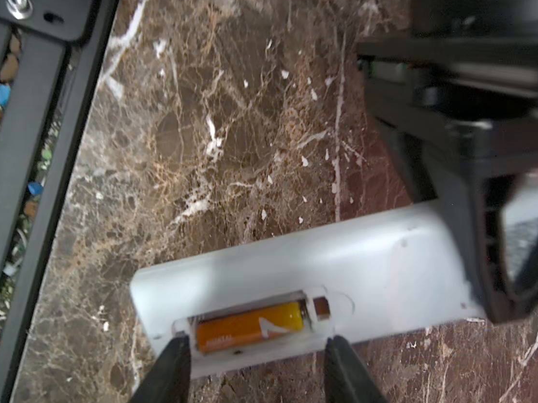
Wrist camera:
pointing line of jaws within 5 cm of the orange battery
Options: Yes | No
Yes
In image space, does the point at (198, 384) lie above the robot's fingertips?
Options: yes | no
no
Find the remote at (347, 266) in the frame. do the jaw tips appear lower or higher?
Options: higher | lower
lower
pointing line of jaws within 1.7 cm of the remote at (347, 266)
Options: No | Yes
No
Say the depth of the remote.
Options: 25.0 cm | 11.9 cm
11.9 cm
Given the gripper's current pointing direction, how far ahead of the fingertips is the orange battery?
2.5 cm
